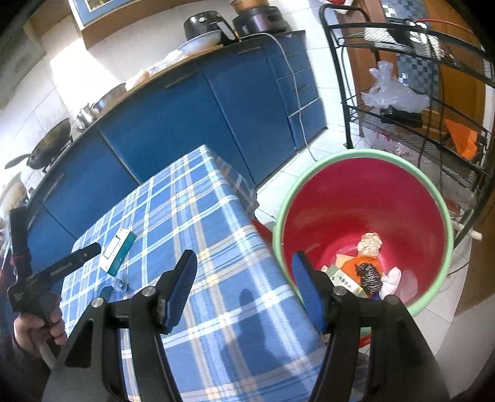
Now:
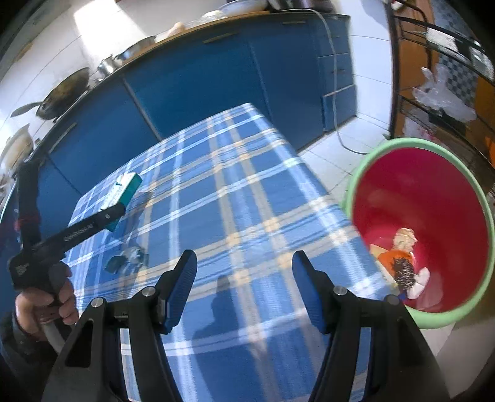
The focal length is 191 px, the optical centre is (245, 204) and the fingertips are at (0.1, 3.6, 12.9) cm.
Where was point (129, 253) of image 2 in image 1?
[115, 284]
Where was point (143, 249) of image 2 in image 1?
[124, 280]
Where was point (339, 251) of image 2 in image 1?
[250, 271]
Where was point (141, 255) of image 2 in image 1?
[123, 284]
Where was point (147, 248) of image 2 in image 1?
[127, 279]
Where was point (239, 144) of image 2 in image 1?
[190, 189]
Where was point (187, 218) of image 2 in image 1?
[152, 254]
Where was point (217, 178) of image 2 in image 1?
[173, 221]
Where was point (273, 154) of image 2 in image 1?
[213, 194]
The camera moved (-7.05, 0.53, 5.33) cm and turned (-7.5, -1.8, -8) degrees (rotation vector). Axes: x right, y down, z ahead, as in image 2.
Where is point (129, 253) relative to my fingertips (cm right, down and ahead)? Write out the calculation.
In image 1: (115, 284)
Lens distortion: too large to triangulate
Depth ≈ 19.3 cm
Right of the camera ≈ -13.9 cm
Down from the camera ≈ 5.9 cm
From the fingertips = (right, down, depth) − fingertips = (-13.9, 5.9, 19.3) − (0.1, 3.6, 12.9) = (-14.0, 2.3, 6.4) cm
Is that point where the fingertips would close? no
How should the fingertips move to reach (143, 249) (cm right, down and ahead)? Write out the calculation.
In image 1: (124, 280)
Lens distortion: too large to triangulate
Depth ≈ 20.4 cm
Right of the camera ≈ -12.4 cm
Down from the camera ≈ 5.4 cm
From the fingertips = (right, down, depth) − fingertips = (-12.4, 5.4, 20.4) − (0.1, 3.6, 12.9) = (-12.5, 1.8, 7.5) cm
Is that point where the fingertips would close? no
